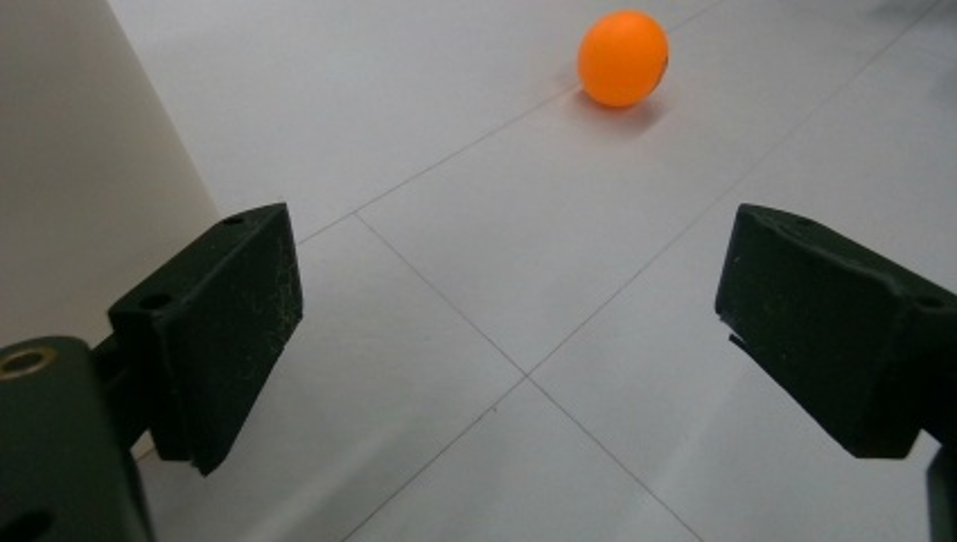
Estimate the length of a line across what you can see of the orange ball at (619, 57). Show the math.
True size: about 3.7 cm
Edges: (578, 57), (666, 57)
Size in the image = 666 - 578 = 88 px
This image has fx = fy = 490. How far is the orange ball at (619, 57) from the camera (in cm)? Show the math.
Depth = focal length * true size / size in the image = 490 * 3.7 / 88 = 20.6 cm
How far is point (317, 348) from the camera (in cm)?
15.1
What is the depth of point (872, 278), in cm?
6.5
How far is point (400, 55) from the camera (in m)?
0.26
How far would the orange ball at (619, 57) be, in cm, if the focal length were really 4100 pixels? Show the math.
Depth = focal length * true size / size in the image = 4100 * 3.7 / 88 = 172.4 cm
